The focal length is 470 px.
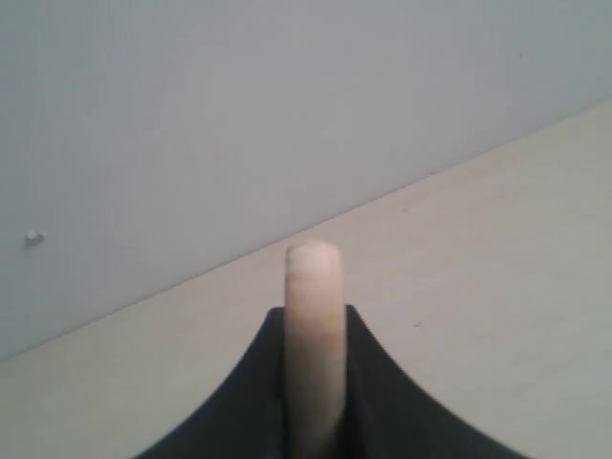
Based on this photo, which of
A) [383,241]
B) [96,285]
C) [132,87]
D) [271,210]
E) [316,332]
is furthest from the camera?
[96,285]

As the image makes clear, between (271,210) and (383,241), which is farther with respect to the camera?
(271,210)

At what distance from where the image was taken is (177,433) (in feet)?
0.235

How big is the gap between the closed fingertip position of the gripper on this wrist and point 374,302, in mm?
248

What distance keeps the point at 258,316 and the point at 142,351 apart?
136mm

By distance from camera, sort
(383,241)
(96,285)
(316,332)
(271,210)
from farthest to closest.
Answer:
1. (96,285)
2. (271,210)
3. (383,241)
4. (316,332)

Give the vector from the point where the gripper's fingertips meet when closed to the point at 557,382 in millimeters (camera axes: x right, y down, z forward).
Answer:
(127, 53, 120)

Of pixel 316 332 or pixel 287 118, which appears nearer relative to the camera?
pixel 316 332

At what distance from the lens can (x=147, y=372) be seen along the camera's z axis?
433mm

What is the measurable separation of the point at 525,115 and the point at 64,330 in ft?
1.920

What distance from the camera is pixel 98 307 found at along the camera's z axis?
580 millimetres

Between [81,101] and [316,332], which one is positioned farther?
[81,101]

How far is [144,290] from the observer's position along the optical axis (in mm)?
566

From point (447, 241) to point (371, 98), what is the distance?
0.161 m

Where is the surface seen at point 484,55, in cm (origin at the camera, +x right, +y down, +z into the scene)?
(16.5, -14.2, 43.5)

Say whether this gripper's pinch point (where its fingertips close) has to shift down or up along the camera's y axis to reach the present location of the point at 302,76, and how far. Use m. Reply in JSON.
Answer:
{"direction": "up", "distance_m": 0.160}

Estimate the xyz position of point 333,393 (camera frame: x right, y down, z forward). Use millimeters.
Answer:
(5, 33, 85)

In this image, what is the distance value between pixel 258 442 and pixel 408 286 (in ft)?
0.986

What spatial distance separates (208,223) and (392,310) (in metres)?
0.255

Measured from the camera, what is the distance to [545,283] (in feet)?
0.973

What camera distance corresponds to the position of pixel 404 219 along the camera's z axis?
0.435 meters

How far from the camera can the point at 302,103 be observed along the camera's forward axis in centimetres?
45.8

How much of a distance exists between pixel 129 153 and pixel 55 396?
0.835 feet

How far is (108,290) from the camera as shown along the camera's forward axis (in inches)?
22.37

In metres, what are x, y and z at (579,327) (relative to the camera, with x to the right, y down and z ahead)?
(0.150, 0.064, 0.260)

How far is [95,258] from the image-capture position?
21.58 inches

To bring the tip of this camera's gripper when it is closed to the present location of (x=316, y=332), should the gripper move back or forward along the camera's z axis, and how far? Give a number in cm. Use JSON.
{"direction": "back", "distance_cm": 3.5}
